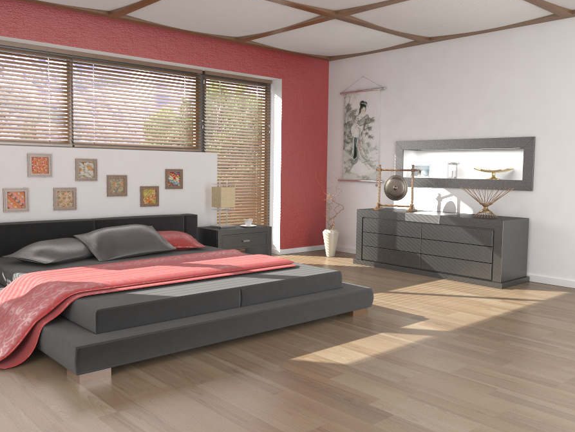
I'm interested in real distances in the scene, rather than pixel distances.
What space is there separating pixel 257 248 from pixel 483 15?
317 cm

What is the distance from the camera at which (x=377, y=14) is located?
4.89 metres

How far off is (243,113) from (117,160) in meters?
1.82

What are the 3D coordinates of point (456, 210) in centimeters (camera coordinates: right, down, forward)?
(178, -6, 603)

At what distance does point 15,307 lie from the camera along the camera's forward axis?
3254 millimetres

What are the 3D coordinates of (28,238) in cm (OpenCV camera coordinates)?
(-213, 19, 467)

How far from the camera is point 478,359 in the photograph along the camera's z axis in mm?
3174

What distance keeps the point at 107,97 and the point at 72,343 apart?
132 inches

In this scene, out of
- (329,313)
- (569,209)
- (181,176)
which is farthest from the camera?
(181,176)

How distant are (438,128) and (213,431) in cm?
469

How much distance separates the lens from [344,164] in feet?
23.5

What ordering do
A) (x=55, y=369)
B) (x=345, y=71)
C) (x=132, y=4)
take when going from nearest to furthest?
(x=55, y=369) → (x=132, y=4) → (x=345, y=71)

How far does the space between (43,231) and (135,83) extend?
1863 millimetres

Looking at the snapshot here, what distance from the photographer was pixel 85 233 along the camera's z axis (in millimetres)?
4999

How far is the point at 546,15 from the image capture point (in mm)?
4950

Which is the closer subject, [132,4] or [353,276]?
[132,4]

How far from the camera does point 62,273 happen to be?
3.71 m

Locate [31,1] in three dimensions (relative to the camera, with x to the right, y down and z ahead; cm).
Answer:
(-208, -174, 460)

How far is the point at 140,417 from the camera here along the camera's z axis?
2372mm

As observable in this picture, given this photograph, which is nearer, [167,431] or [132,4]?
[167,431]

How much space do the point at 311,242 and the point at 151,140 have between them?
8.11 ft

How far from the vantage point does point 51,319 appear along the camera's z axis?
3037 mm

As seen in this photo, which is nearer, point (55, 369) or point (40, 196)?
point (55, 369)
